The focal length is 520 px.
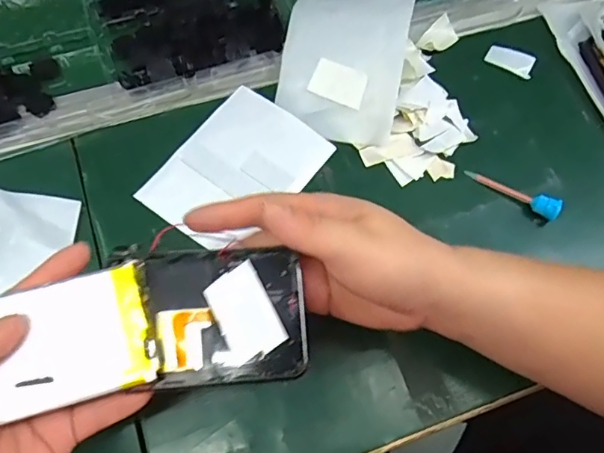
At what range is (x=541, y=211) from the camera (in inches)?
15.89

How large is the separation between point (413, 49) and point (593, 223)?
8.32 inches

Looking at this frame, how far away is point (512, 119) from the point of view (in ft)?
1.45

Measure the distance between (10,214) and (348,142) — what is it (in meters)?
0.26

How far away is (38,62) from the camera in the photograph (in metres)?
0.44

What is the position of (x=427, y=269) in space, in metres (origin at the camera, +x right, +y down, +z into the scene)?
(0.068, 0.023, 0.279)

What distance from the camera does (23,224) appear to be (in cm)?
36.5

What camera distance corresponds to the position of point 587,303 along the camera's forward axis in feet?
0.95

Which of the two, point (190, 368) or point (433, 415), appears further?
point (433, 415)

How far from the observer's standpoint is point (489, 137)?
435 mm

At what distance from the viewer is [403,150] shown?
0.42 meters

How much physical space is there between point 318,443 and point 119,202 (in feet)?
0.74

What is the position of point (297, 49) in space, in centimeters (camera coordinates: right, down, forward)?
(-0.3, -14.9, 43.3)

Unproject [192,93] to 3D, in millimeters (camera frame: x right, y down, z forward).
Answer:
(-92, -112, 434)

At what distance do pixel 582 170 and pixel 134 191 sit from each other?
1.189 ft

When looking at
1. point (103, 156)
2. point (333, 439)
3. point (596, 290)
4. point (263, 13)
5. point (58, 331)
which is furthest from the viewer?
point (263, 13)

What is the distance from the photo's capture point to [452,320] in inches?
11.71

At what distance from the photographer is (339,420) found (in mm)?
345

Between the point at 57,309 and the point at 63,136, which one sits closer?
the point at 57,309

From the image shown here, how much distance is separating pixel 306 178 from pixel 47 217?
0.19 meters

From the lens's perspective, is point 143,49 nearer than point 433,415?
No

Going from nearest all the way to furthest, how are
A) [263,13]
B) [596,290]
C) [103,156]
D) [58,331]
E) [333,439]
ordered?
[58,331], [596,290], [333,439], [103,156], [263,13]

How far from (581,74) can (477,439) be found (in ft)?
1.26
